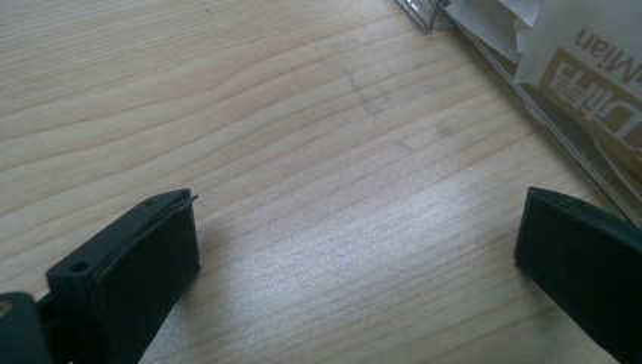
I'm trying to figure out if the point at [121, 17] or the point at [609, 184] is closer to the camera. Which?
The point at [609, 184]
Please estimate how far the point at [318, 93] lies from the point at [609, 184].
104 millimeters
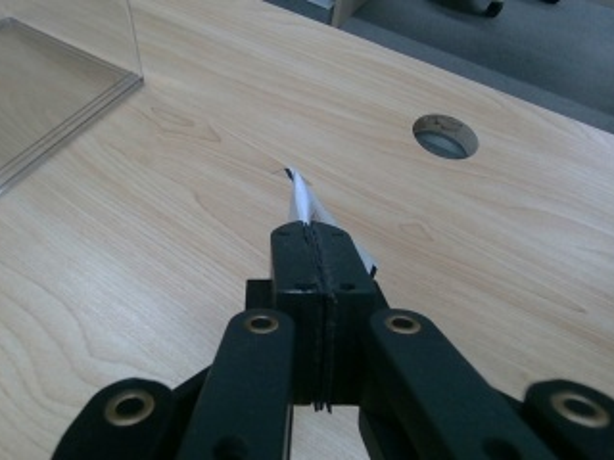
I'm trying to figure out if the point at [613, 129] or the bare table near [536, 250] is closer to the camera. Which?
The bare table near [536, 250]
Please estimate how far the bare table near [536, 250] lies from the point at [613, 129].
1326 millimeters
